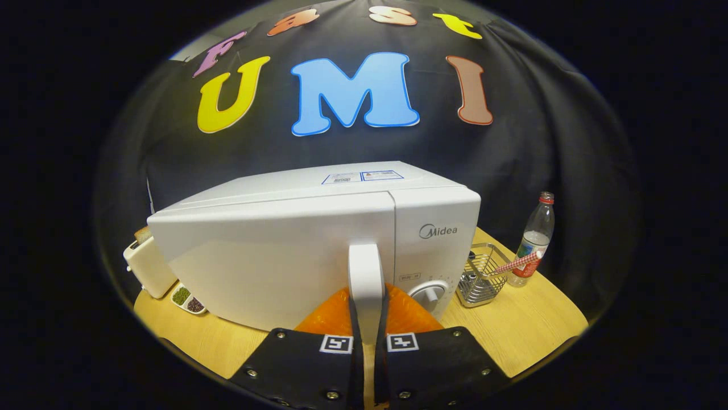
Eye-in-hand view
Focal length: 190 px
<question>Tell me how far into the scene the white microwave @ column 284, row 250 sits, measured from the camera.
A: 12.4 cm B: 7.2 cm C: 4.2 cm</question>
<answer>A</answer>
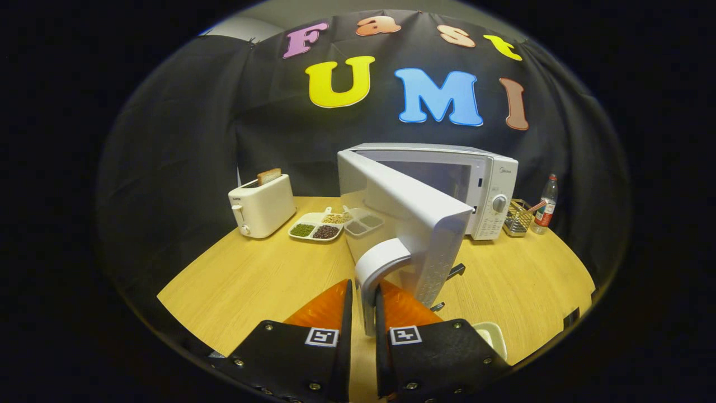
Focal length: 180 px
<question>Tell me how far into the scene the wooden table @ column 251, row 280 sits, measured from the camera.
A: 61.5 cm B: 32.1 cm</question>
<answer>B</answer>
